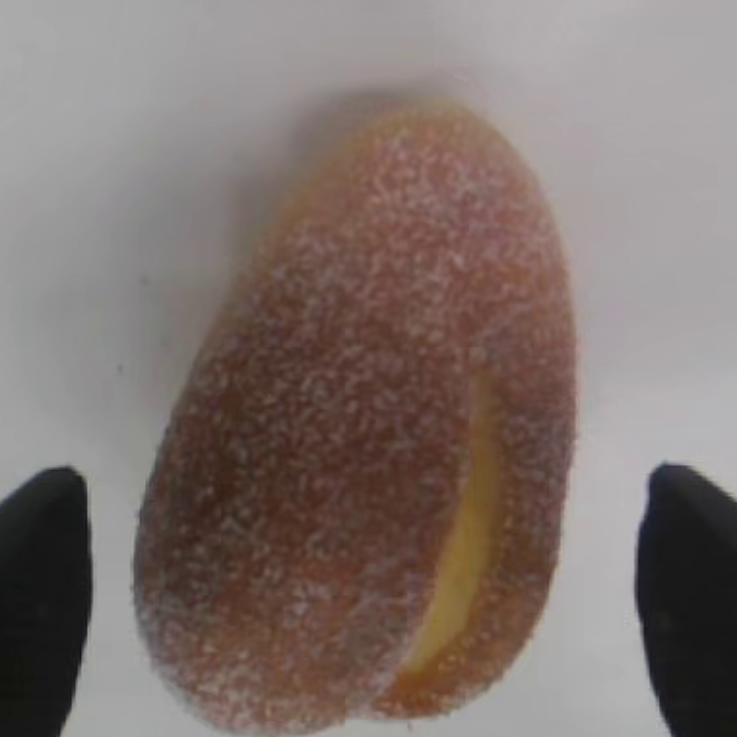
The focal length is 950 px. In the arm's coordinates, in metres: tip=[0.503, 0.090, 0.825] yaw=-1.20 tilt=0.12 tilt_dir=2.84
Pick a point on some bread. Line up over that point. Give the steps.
Bread: at (352, 514)
Going straight down, the gripper lands at: (363, 536)
Error right in the picture ≈ -0.002 m
Error up in the picture ≈ 0.003 m
Picture right, in the arm's axes = (cos(yaw), sin(yaw)) = (cos(-1.20), sin(-1.20)) = (0.362, -0.932)
Picture up, in the arm's axes = (-sin(yaw), cos(yaw)) = (0.932, 0.362)
Move = error right × picture right + error up × picture up = -0.002 × (0.362, -0.932) + 0.003 × (0.932, 0.362) = (0.002, 0.003) m
New position = tip + move = (0.503, 0.090) + (0.002, 0.003) = (0.505, 0.093) m
Distance to move = √(0.002² + 0.003²) = 0.004 m
Lined up to begin with (within 0.02 m)? 0.004 < 0.02, so yes
